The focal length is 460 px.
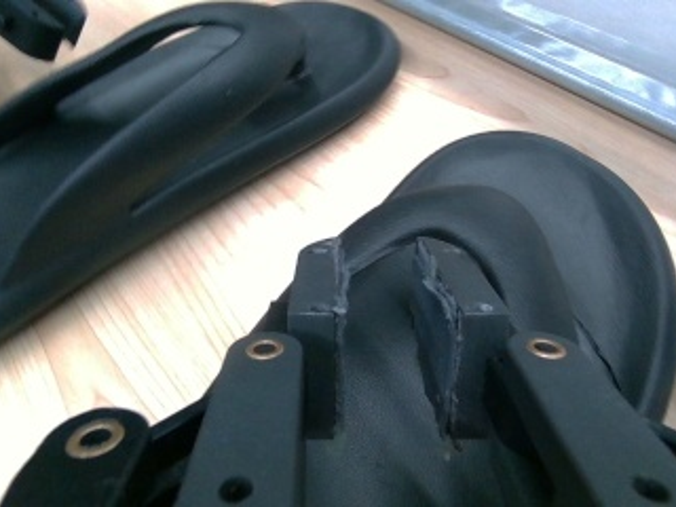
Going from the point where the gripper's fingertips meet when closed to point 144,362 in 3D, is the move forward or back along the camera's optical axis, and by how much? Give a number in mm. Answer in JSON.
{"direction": "forward", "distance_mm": 70}

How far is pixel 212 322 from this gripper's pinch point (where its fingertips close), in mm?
98

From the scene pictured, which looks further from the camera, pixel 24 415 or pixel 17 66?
pixel 17 66

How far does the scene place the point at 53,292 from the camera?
0.19 meters

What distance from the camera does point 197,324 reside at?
187 mm

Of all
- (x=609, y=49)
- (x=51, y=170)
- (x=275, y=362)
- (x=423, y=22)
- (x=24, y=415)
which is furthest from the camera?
(x=423, y=22)

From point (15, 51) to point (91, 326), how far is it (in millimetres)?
244

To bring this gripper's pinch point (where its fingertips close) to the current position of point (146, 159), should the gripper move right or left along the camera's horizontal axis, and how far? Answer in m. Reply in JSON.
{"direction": "left", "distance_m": 0.084}

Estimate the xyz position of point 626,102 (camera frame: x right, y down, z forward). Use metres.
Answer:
(0.132, -0.069, 0.208)

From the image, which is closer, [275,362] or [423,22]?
[275,362]

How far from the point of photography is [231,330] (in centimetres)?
18.4

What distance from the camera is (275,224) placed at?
0.21 meters

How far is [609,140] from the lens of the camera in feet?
0.68

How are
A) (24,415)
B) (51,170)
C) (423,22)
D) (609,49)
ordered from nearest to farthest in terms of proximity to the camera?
(24,415), (51,170), (609,49), (423,22)

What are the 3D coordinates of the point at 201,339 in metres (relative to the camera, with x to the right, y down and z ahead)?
(-0.054, 0.034, 0.184)

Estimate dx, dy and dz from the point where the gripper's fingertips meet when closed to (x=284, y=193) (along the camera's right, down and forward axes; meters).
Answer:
(-0.035, -0.035, 0.105)

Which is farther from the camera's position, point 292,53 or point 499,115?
point 499,115

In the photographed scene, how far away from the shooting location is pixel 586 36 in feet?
0.77

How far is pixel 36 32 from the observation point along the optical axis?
0.694 feet

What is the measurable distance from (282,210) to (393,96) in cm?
8.8

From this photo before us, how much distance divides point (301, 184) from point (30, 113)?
13.1cm

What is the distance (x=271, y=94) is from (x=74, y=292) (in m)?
0.12

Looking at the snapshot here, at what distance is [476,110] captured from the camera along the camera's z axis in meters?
0.23

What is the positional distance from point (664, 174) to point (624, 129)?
0.094 feet

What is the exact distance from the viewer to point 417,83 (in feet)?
0.80

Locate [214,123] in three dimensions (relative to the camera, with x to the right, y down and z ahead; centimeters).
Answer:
(-5.0, -5.3, 18.7)

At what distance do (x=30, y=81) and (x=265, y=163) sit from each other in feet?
0.66
